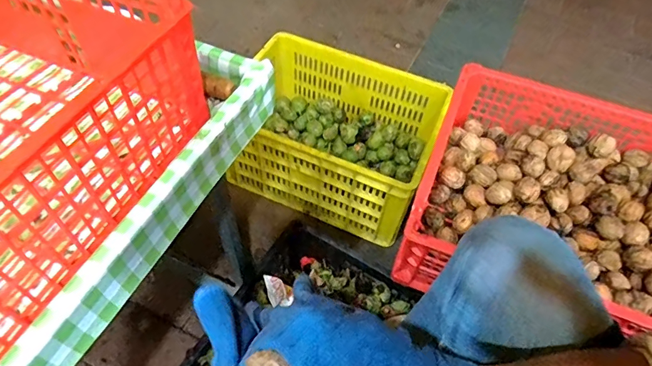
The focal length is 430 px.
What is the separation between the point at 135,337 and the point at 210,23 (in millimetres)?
1240

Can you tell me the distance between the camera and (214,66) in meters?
0.524

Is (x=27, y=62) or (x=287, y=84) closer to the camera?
(x=27, y=62)

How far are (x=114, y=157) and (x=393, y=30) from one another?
4.838 feet

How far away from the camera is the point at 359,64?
116.5 centimetres

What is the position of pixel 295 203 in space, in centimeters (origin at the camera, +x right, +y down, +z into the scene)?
(-8.3, 5.5, 116.2)

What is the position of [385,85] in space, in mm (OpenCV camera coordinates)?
(161, -265, 1179)

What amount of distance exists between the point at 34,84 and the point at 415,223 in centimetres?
48.1

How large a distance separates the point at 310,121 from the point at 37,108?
32.88 inches

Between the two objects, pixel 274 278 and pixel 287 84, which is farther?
pixel 287 84

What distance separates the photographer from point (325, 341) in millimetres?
255

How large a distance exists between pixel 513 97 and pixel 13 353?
70.3cm

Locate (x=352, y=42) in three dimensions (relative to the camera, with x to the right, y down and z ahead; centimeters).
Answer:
(10.0, -53.1, 163.5)

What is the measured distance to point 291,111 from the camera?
1.277 m

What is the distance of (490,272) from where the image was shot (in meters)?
0.375

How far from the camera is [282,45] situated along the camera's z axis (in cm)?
121.7

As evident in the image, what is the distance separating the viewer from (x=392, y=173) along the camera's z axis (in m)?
1.203

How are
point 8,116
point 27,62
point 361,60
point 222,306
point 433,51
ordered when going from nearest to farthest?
point 222,306, point 8,116, point 27,62, point 361,60, point 433,51

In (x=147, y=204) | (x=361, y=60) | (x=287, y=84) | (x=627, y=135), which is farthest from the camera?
(x=287, y=84)

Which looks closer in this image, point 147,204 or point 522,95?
point 147,204

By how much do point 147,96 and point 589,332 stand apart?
42.6 cm

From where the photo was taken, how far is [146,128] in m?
0.411

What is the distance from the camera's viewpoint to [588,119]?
69.1cm
